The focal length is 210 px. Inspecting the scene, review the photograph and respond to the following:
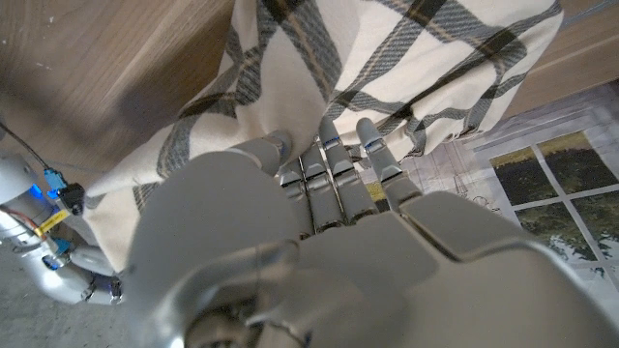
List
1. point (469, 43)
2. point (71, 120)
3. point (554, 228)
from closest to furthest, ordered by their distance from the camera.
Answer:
point (469, 43) < point (71, 120) < point (554, 228)

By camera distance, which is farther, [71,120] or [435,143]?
[435,143]

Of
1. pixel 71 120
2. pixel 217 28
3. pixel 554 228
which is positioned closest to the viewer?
pixel 217 28

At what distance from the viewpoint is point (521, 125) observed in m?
0.536

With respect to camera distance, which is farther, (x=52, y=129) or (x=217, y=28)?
(x=52, y=129)

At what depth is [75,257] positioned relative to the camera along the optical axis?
1.075ft

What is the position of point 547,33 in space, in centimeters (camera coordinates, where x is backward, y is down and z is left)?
(-30.3, -18.9, -34.2)

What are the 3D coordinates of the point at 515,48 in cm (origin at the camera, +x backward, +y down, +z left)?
(-32.1, -17.9, -31.4)

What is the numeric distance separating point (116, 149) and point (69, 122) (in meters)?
0.097

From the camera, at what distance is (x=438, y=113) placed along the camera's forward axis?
448mm

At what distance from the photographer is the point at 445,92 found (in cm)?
37.5

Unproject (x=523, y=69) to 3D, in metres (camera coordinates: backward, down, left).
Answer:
(-0.354, -0.167, -0.361)

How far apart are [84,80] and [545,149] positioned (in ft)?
2.964

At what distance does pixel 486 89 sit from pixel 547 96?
0.798 ft

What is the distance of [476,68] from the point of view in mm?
351

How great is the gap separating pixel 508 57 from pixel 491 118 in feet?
0.654

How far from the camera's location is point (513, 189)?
512 millimetres

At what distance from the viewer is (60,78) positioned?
30.6cm

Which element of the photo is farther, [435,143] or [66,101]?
[435,143]

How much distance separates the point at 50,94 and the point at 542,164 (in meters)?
0.954

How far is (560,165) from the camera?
1.569 feet

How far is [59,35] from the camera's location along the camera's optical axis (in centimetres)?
25.8

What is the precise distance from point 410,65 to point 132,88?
434 mm
